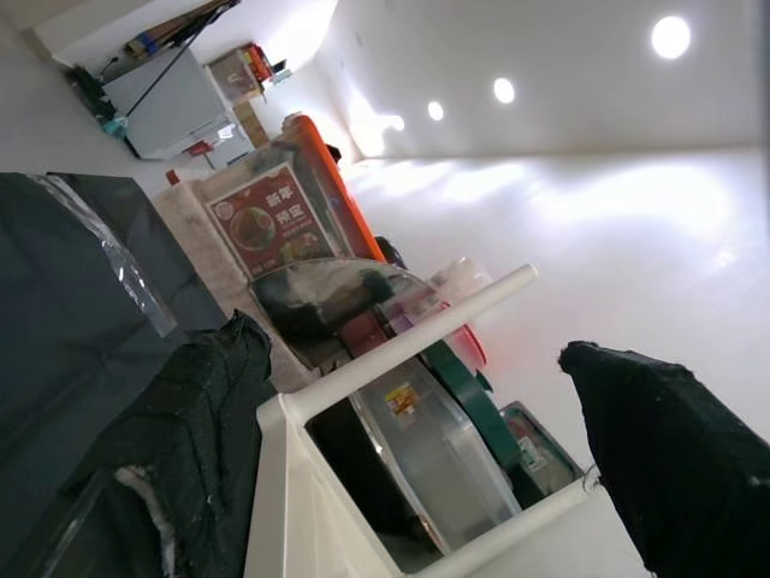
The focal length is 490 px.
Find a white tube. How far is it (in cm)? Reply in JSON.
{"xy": [335, 385], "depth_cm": 62.9}
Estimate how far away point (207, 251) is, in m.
0.98
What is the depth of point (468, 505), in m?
0.83
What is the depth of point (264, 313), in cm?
102.8
